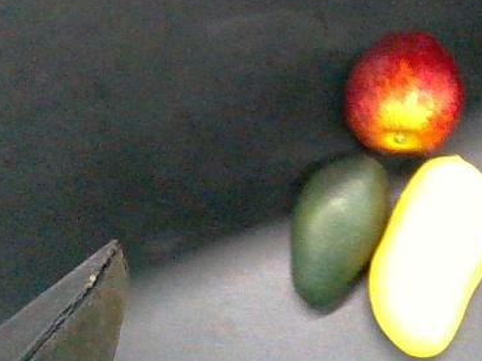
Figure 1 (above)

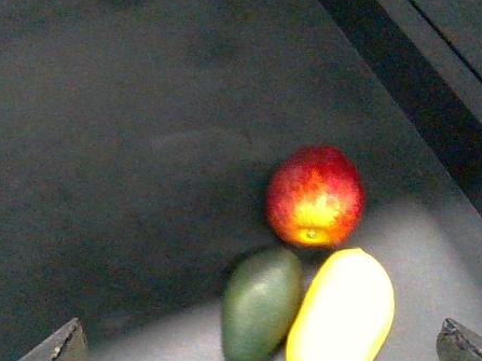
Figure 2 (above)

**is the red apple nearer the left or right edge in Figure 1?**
right

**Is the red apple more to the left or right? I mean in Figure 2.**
right

